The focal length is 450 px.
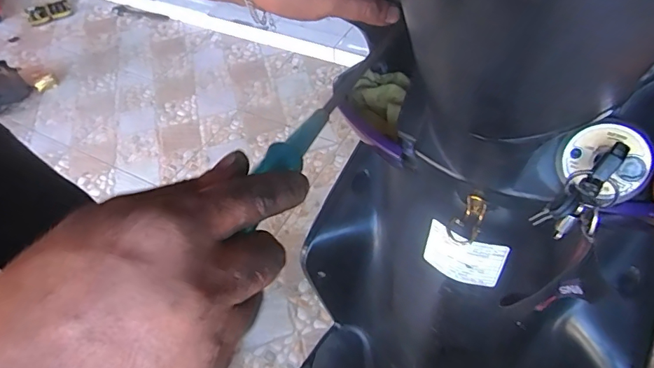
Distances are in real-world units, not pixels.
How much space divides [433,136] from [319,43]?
1510mm

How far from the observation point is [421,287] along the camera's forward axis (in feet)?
1.692

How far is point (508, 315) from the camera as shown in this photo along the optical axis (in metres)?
0.483

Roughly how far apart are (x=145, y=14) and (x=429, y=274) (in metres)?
2.054

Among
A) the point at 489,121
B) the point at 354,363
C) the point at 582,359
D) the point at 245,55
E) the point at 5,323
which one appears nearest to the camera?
the point at 5,323

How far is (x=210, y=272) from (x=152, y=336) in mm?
29

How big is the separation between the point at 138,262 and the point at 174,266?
1.2 centimetres

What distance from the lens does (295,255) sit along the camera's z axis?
120.4cm

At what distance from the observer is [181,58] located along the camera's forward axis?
1874 mm

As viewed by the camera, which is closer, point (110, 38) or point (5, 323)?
point (5, 323)

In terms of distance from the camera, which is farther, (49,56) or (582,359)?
(49,56)

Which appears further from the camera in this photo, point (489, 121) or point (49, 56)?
point (49, 56)

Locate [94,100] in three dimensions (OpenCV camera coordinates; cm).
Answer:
(-89.2, -32.1, 172.8)

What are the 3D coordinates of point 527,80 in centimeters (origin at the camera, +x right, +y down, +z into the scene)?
(8.3, -4.3, 18.6)

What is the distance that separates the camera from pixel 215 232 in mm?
178

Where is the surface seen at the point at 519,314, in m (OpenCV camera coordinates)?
(0.203, 0.138, 0.477)

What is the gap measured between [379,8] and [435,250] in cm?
25.2

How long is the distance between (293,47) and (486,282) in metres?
1.543

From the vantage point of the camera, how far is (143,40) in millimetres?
1968

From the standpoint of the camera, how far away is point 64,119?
1667 mm

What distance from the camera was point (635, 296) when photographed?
19.39 inches

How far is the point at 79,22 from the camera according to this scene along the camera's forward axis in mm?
2123

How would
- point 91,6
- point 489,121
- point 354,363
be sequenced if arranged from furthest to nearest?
point 91,6 → point 354,363 → point 489,121
